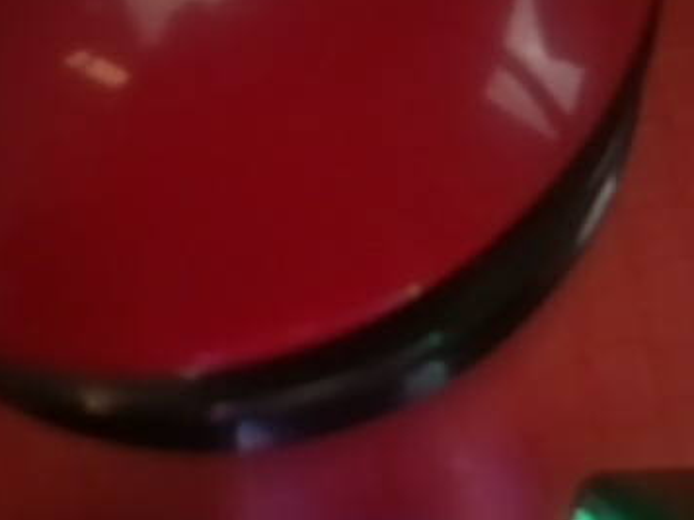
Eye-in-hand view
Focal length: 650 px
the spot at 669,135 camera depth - 0.085 meters
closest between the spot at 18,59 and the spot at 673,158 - The spot at 18,59
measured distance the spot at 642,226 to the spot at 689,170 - 0.010 meters
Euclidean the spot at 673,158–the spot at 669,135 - 0.003 meters
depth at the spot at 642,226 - 0.083 meters
